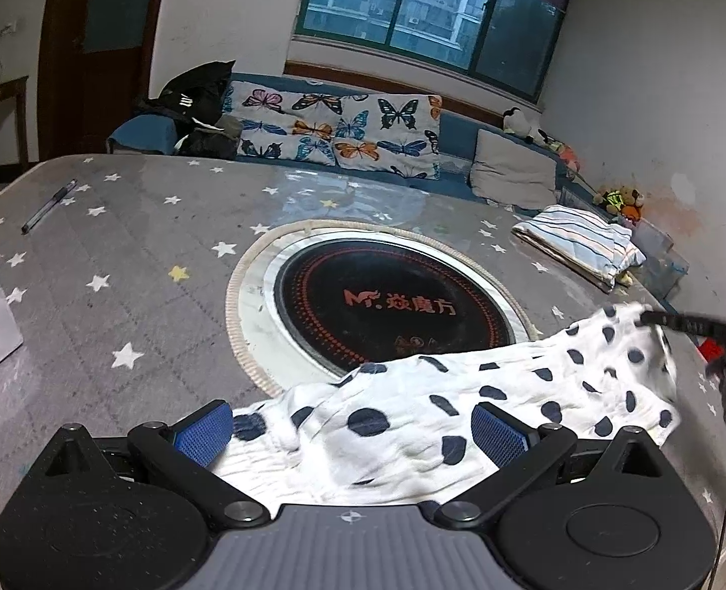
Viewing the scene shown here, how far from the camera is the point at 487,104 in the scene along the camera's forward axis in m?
2.531

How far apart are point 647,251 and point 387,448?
6.514ft

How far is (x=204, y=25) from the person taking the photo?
153.7cm

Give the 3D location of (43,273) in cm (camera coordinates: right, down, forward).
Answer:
(-30.3, -2.5, 25.6)

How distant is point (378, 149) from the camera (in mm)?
1864

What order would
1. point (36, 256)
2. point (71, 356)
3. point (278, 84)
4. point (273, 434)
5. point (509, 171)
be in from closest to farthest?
point (273, 434), point (71, 356), point (36, 256), point (278, 84), point (509, 171)

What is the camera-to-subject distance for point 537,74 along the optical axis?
2.599m

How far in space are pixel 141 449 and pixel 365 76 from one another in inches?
98.35

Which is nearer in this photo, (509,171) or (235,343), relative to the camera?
(235,343)

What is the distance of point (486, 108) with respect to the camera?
2.358 metres

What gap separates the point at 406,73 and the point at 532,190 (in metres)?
1.229

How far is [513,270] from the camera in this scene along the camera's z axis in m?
0.485

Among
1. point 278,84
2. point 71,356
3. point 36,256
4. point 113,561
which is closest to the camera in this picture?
point 113,561

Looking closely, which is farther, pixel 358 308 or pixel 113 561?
pixel 358 308

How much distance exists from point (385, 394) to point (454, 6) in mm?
3197

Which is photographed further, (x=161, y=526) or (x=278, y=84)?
(x=278, y=84)

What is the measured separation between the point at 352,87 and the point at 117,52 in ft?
5.077

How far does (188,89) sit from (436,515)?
203.7cm

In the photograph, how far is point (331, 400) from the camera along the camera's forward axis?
19.6 centimetres

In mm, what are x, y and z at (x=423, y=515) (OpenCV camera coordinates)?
(11, 40, 59)

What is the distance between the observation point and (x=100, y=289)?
0.866 feet

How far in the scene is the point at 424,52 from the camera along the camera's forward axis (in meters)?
2.465

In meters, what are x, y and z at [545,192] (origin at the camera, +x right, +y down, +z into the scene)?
(1.149, -0.652, 2.085)
